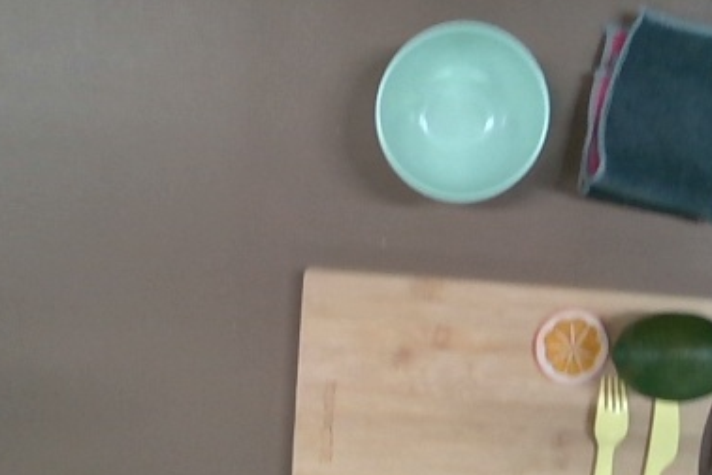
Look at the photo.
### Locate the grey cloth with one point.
(675,115)

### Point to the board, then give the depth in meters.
(430,428), 0.578 m

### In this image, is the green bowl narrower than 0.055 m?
No.

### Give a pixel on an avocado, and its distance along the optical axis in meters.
(675,353), 0.506 m

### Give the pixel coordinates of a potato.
There isn't a potato in this view.

